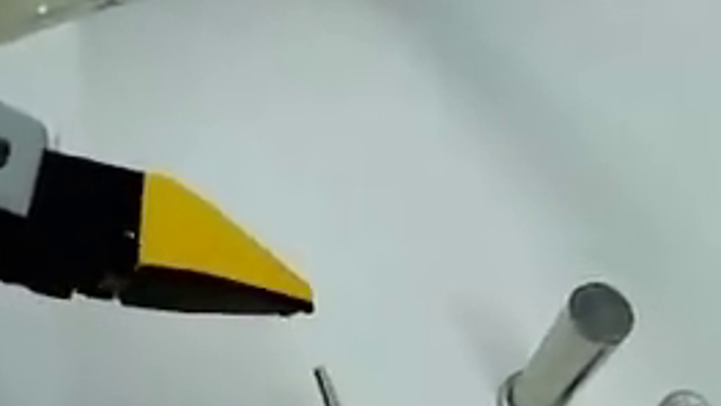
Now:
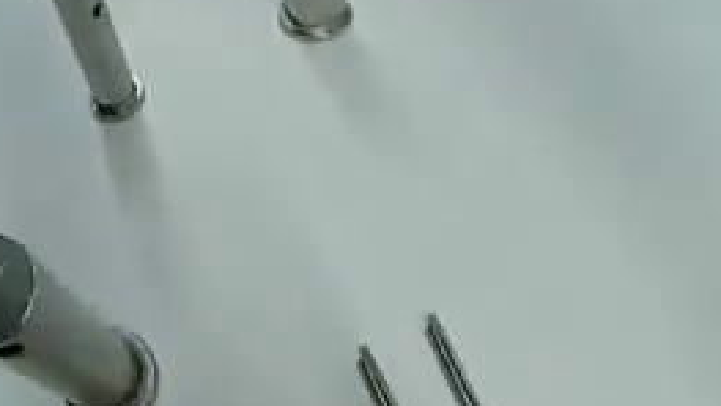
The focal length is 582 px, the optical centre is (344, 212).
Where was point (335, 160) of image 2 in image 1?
out of view
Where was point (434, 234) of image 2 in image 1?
out of view
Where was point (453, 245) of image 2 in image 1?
out of view
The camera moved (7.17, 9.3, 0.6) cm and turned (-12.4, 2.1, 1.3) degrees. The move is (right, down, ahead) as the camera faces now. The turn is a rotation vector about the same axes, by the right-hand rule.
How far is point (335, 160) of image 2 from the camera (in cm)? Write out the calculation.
Same point in image 1: out of view, so can't triangulate
Depth by eye ~ 17.0 cm
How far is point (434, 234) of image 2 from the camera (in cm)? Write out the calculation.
Same point in image 1: out of view, so can't triangulate
Depth by eye ~ 16.0 cm
